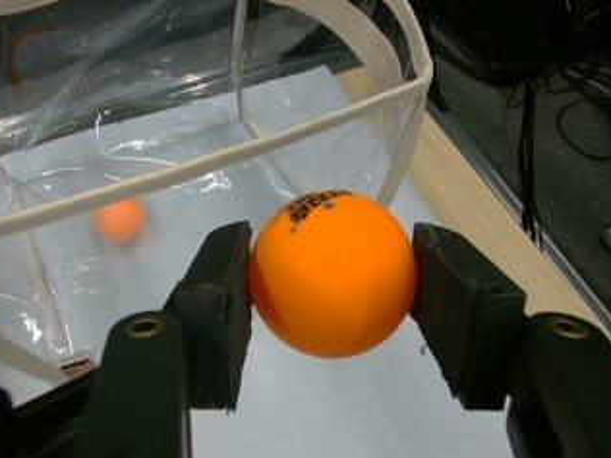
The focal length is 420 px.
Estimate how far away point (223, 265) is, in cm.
7.9
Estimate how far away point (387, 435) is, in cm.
31.8
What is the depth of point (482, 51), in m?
1.463
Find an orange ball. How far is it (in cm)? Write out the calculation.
Location: (118, 217)
Edges: (97, 229), (143, 215)
Apparent span = sqrt((143 - 97)**2 + (229 - 215)**2) = 48 px
Physical span ~ 4.0 cm
Distance from the camera = focal length * physical span / apparent span = 420 * 4.0 / 48 = 35.0 cm
